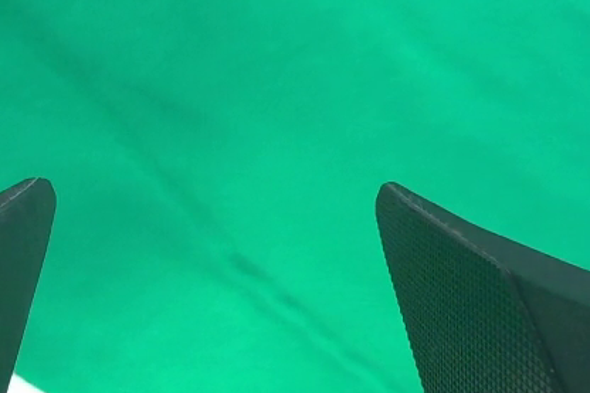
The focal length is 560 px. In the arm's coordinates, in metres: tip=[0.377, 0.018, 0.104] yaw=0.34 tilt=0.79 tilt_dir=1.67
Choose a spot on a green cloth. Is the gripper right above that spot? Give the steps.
Green cloth: pixel (219, 7)
Where the gripper would land: (165, 146)
Error right in the picture ≈ 0.023 m
Error up in the picture ≈ 0.058 m
Picture right, in the arm's axes = (cos(yaw), sin(yaw)) = (cos(0.34), sin(0.34)) = (0.943, 0.333)
Picture up, in the arm's axes = (-sin(yaw), cos(yaw)) = (-0.333, 0.943)
Move = error right * picture right + error up * picture up = 0.023 * (0.943, 0.333) + 0.058 * (-0.333, 0.943) = (0.002, 0.062) m
Goal = tip + move = (0.377, 0.018) + (0.002, 0.062) = (0.379, 0.080) m
Length of the move = sqrt(0.002^2 + 0.062^2) = 0.062 m
Lined up (within 0.02 m)? 0.062 >= 0.02, so no
